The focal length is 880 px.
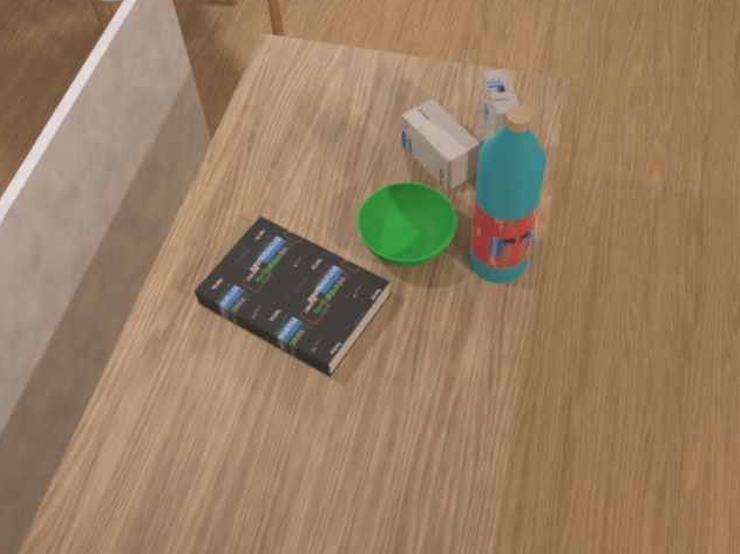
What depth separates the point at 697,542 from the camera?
1.71 metres

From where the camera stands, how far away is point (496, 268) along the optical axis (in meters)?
1.28

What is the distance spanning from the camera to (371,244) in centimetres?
133.2

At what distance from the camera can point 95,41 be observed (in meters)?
2.60

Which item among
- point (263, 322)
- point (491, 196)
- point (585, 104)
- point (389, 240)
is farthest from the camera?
point (585, 104)

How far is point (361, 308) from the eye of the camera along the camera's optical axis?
125.3 cm

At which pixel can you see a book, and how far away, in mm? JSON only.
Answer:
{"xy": [294, 294], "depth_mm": 1271}

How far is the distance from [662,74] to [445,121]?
1.29m

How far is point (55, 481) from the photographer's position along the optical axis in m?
1.17

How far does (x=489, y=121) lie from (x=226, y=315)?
48.0 centimetres

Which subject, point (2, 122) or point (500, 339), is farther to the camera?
point (2, 122)

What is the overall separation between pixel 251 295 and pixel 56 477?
35.1 centimetres

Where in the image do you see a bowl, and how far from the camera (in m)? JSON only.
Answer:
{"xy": [406, 224], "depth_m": 1.372}

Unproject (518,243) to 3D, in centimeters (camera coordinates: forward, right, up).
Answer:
(123.0, 20.9, 4.8)

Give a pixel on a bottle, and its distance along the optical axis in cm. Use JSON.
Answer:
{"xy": [507, 199], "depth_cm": 114.5}

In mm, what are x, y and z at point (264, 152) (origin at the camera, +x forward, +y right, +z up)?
(1473, -176, 207)

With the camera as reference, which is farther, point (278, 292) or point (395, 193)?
point (395, 193)

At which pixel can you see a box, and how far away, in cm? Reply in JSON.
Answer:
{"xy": [440, 144], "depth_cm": 137.2}

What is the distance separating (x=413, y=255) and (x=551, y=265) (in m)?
0.84

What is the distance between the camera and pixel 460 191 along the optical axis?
141.1 cm

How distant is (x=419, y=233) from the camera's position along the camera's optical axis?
4.468 ft
